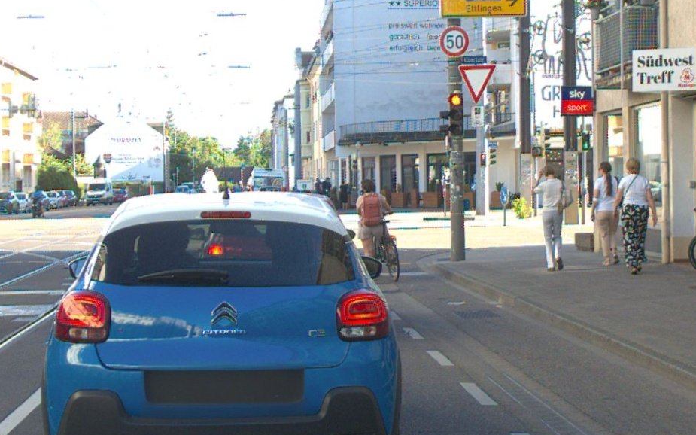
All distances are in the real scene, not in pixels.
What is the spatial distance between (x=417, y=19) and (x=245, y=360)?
7050 cm

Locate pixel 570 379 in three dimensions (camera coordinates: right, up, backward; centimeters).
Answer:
(180, -124, -980)

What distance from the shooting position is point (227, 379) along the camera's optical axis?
17.7 ft

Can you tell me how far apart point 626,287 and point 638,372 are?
6.27 metres

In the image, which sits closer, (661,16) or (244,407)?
(244,407)

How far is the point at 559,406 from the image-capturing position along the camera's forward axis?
8.84 m

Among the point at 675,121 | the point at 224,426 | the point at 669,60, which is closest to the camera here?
the point at 224,426

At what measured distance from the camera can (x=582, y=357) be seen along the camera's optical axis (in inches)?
434

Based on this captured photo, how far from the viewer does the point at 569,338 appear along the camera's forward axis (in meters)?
12.4

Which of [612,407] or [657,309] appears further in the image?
[657,309]

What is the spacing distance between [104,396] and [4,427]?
9.75 feet

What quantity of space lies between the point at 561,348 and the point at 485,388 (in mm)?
2283

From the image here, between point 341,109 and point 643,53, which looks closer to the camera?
point 643,53

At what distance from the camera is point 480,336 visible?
13.0 meters

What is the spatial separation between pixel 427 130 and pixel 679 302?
201 feet

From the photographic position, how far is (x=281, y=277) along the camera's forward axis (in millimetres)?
5458

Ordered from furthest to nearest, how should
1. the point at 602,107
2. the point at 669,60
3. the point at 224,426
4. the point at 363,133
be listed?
the point at 363,133
the point at 602,107
the point at 669,60
the point at 224,426

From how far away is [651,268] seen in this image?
19.1 m

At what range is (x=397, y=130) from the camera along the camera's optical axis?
74.7 m

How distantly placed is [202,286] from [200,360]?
325 mm

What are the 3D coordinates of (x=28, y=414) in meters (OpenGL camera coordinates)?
(-2.19, -1.29, -8.43)

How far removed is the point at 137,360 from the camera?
542cm

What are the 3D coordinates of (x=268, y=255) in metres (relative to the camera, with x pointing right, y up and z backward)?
(-0.37, -0.17, -5.69)
